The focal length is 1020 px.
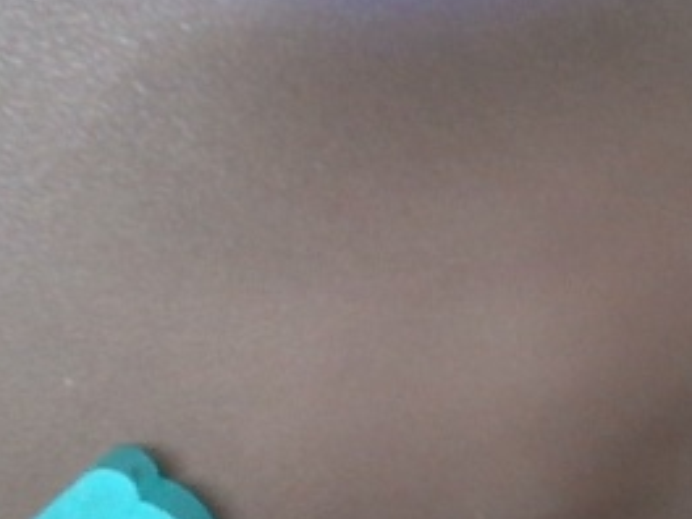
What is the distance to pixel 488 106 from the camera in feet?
0.44

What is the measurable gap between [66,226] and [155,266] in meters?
0.01

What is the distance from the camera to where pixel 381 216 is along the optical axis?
0.455ft

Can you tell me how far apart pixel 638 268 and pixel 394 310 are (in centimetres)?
3.4

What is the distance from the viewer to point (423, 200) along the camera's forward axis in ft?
0.45

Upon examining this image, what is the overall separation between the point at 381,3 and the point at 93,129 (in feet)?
0.13

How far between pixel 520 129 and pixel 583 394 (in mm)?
38

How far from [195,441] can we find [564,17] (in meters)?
0.08

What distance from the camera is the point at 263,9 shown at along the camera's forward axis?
0.444ft

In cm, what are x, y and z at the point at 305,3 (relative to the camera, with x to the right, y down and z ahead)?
(-0.4, -3.1, 13.4)

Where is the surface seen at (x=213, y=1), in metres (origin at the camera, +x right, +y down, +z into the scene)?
(-0.016, -0.031, 0.136)

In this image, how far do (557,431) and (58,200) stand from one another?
0.07 metres

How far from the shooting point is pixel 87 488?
5.60 inches

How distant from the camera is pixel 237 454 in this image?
14.7 cm

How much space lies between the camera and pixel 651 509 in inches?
5.63

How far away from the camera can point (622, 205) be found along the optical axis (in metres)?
0.14

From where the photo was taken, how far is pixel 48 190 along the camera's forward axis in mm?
142

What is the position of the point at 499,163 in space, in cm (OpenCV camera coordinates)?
(2.0, -1.3, 13.6)
